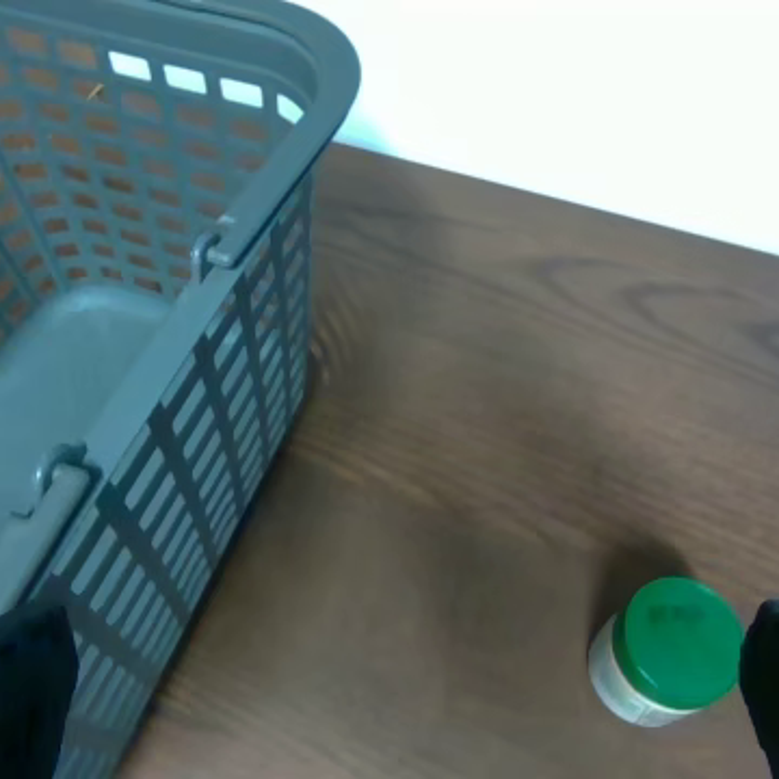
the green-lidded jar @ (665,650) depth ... 14.6 in
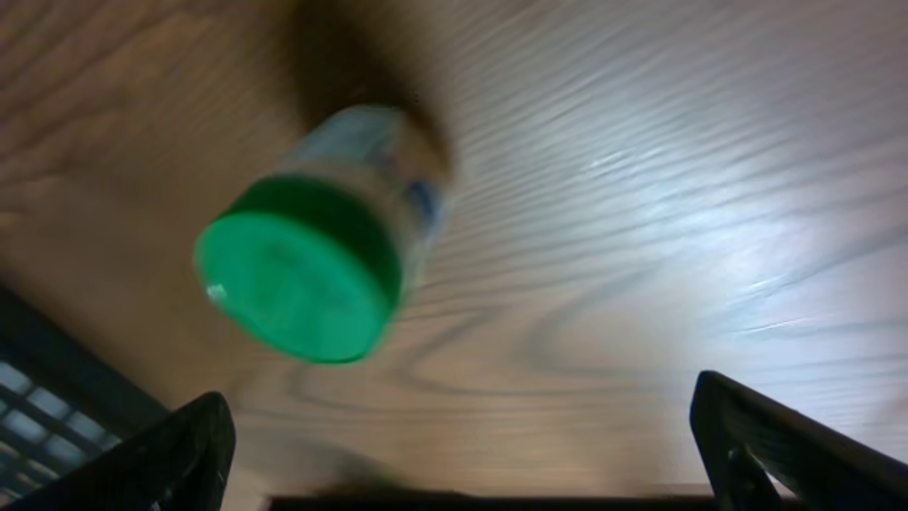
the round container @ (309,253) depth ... 5.1 in
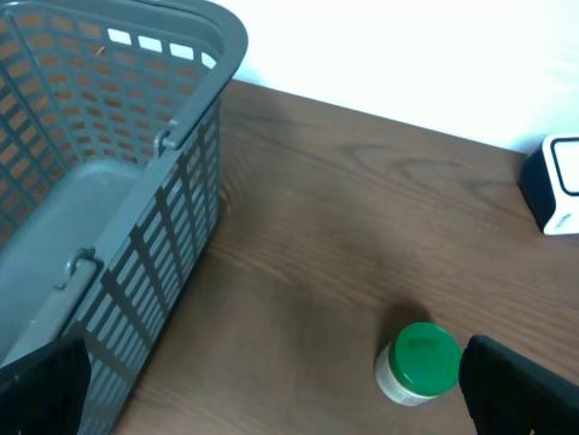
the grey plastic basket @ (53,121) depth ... 19.1 in
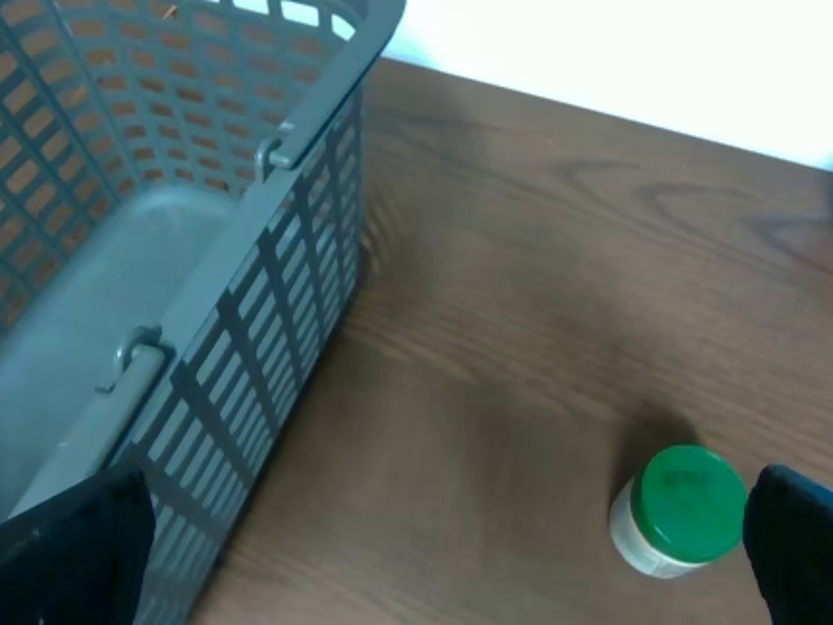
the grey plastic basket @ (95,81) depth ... 18.2 in
